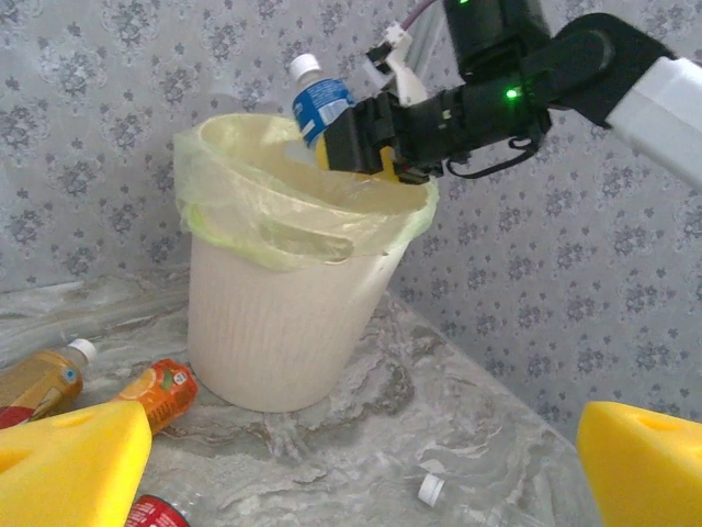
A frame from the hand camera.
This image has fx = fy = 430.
[request] If y increases upward from the bottom of the image, is the y of the orange bottle at 167,389 minus the y of the red label at 149,511 positive or negative?
[1] negative [2] positive
[reply] [2] positive
[request] Plotting raw top-origin pixel (x, y) centers on a standard y-up chart, which point sits nearer the chart's bottom, the red label at 149,511 or the orange bottle at 167,389?
[1] the red label [2] the orange bottle
[reply] [2] the orange bottle
[request] From the wrist camera's view, if the gripper slides right, is it moving toward or away from the red label at 149,511?
[1] away from [2] toward
[reply] [1] away from
[request] If the arm jogs its gripper a bit to the right in the camera image, does that move it toward or away from the orange bottle at 167,389?
[1] away from [2] toward
[reply] [1] away from
[request] If this photo were mirrored horizontally, on which side of the gripper would the orange bottle at 167,389 appear, left or right?
[1] right [2] left
[reply] [1] right
